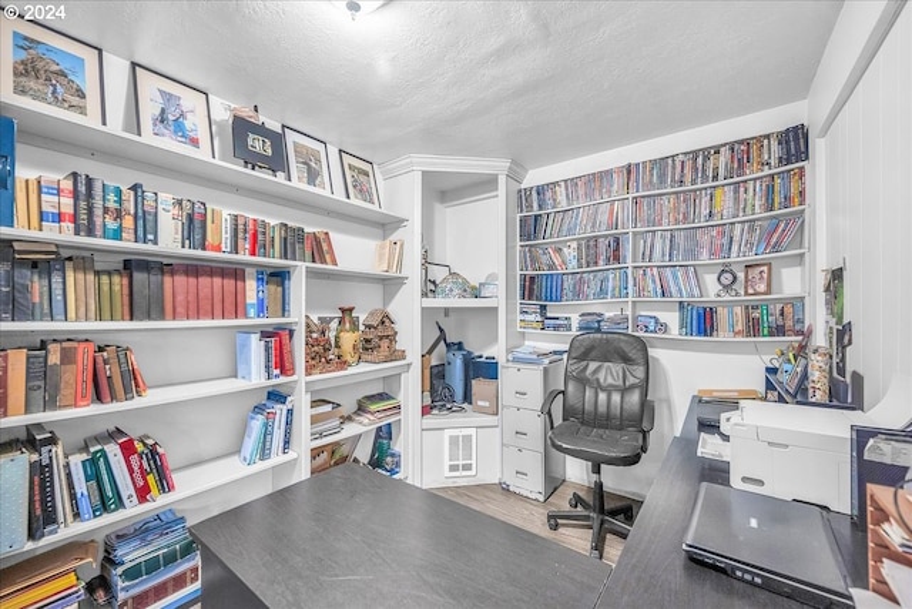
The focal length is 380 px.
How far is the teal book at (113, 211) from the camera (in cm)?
160.6
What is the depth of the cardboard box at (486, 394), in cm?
303.3
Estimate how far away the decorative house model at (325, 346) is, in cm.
241.0
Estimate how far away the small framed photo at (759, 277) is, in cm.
229.5
